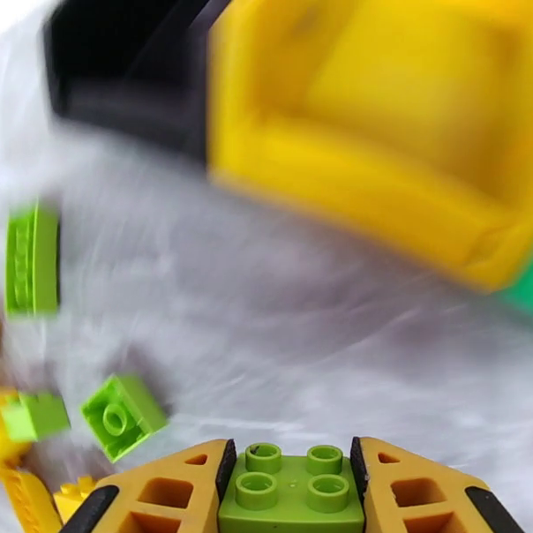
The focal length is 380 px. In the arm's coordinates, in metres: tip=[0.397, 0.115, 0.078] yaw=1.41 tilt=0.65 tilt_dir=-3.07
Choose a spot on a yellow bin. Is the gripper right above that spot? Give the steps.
Yellow bin: at (427, 125)
Where the gripper would land: (297, 455)
Offset right in the image ~ 0.054 m
Offset up in the image ~ 0.127 m
Image right, in the arm's axes = (cos(yaw), sin(yaw)) = (cos(1.41), sin(1.41)) = (0.160, 0.987)
Image up, in the arm's axes = (-sin(yaw), cos(yaw)) = (-0.987, 0.160)
Move = offset right * image right + offset up * image up = 0.054 * (0.160, 0.987) + 0.127 * (-0.987, 0.160) = (-0.117, 0.074) m
Target = tip + move = (0.397, 0.115) + (-0.117, 0.074) = (0.280, 0.189) m
Distance to move = sqrt((-0.117)**2 + 0.074**2) = 0.138 m
Lined up (within 0.02 m)? 0.138 >= 0.02, so no
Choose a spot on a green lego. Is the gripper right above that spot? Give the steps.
Green lego: at (123, 414)
Where the gripper would land: (297, 455)
Offset right in the image ~ -0.087 m
Offset up in the image ~ -0.006 m, ignoring height (the point only appears above the landing spot because of the viewpoint)
Image right, in the arm's axes = (cos(yaw), sin(yaw)) = (cos(1.41), sin(1.41)) = (0.160, 0.987)
Image up, in the arm's axes = (-sin(yaw), cos(yaw)) = (-0.987, 0.160)
Move = offset right * image right + offset up * image up = -0.087 * (0.160, 0.987) + (-0.006) * (-0.987, 0.160) = (-0.008, -0.087) m
Target = tip + move = (0.397, 0.115) + (-0.008, -0.087) = (0.389, 0.028) m
Distance to move = sqrt((-0.008)**2 + (-0.087)**2) = 0.087 m
Lined up (within 0.02 m)? 0.087 >= 0.02, so no
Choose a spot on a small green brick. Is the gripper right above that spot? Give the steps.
Small green brick: at (34, 417)
Where the gripper would land: (297, 455)
Offset right in the image ~ -0.147 m
Offset up in the image ~ -0.019 m, ignoring height (the point only appears above the landing spot because of the viewpoint)
Image right, in the arm's axes = (cos(yaw), sin(yaw)) = (cos(1.41), sin(1.41)) = (0.160, 0.987)
Image up, in the arm's axes = (-sin(yaw), cos(yaw)) = (-0.987, 0.160)
Move = offset right * image right + offset up * image up = -0.147 * (0.160, 0.987) + (-0.019) * (-0.987, 0.160) = (-0.005, -0.148) m
Target = tip + move = (0.397, 0.115) + (-0.005, -0.148) = (0.392, -0.033) m
Distance to move = sqrt((-0.005)**2 + (-0.148)**2) = 0.148 m
Lined up (within 0.02 m)? 0.148 >= 0.02, so no
